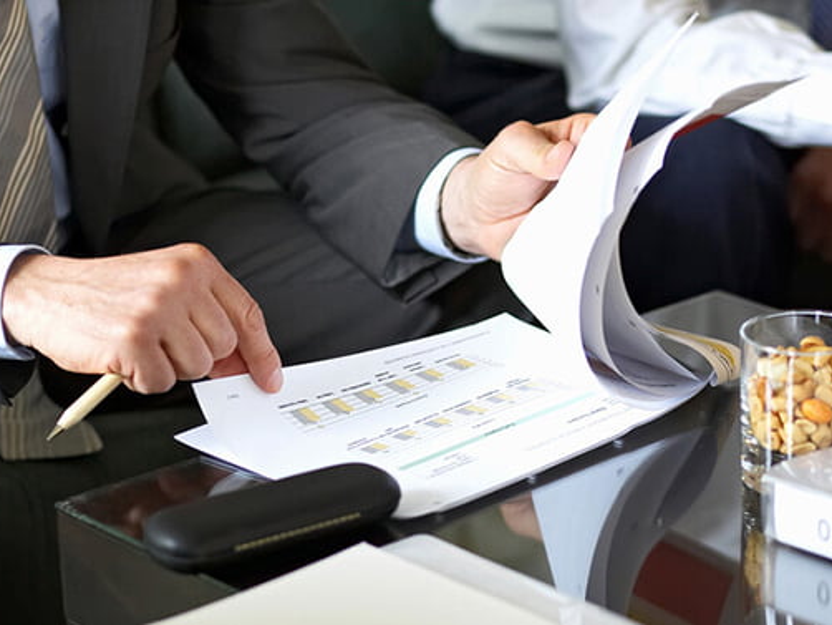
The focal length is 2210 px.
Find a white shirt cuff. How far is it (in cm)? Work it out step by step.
Position in the image: (435, 208)
Edge pixels: (436, 254), (443, 156)
Apparent span = √((443 - 436)² + (254 - 156)²) = 98 px
True span ≈ 7.3 cm
Depth = focal length · true span / apparent span = 2210 · 7.3 / 98 = 164.6 cm
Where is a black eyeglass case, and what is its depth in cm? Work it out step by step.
Position in the image: (270, 516)
Edge pixels: (145, 546), (396, 486)
Apparent span = √((396 - 145)² + (546 - 486)²) = 258 px
True span ≈ 13.5 cm
Depth = focal length · true span / apparent span = 2210 · 13.5 / 258 = 115.6 cm
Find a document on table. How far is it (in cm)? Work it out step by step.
Position in the image: (501, 360)
Edge pixels: (267, 474), (784, 82)
Apparent span = √((784 - 267)² + (474 - 82)²) = 649 px
True span ≈ 38.1 cm
Depth = focal length · true span / apparent span = 2210 · 38.1 / 649 = 129.7 cm
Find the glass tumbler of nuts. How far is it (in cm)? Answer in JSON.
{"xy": [801, 387], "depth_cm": 121.0}
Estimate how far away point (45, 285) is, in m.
1.376
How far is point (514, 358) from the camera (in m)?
1.395
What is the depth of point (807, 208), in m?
2.171
